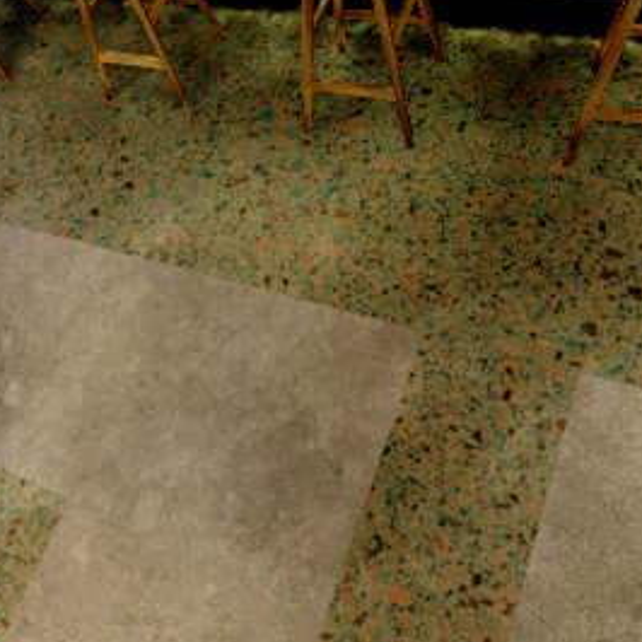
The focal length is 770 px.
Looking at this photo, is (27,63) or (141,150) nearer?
(141,150)

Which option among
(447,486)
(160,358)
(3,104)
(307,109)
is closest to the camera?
(447,486)

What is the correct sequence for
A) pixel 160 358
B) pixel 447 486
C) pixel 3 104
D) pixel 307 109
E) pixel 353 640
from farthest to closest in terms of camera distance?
pixel 3 104
pixel 307 109
pixel 160 358
pixel 447 486
pixel 353 640

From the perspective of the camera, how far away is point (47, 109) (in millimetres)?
3609

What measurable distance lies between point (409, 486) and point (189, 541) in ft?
2.48

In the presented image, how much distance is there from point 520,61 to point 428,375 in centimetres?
138

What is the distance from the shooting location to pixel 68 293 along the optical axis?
3.13m

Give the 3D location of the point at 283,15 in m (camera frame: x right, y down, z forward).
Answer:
(-0.20, -1.43, 3.59)

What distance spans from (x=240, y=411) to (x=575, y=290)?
1212 mm

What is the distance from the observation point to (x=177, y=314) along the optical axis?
118 inches

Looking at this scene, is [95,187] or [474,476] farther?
[95,187]

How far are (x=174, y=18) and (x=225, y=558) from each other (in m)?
2.59

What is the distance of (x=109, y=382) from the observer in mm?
2923

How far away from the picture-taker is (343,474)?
8.69 ft

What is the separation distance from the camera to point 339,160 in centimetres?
319

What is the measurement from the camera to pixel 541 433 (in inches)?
103

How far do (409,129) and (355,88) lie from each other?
26 cm

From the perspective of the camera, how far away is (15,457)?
112 inches

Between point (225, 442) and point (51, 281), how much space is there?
1094mm

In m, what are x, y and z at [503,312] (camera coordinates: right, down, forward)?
(0.59, -0.04, 2.81)

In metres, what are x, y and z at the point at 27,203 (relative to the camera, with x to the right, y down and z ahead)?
(-1.36, -0.54, 3.37)

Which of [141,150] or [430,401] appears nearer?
[430,401]

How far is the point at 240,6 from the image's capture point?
367 centimetres
